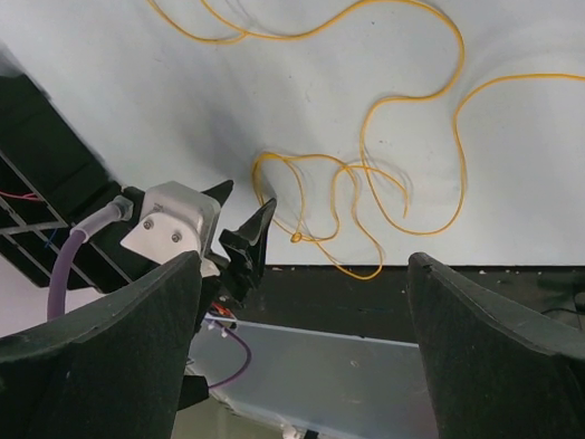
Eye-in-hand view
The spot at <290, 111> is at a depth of 341 millimetres.
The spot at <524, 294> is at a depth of 360 millimetres.
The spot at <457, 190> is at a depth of 320 millimetres.
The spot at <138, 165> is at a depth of 502 millimetres.
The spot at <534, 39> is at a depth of 227 millimetres.
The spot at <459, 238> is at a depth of 353 millimetres.
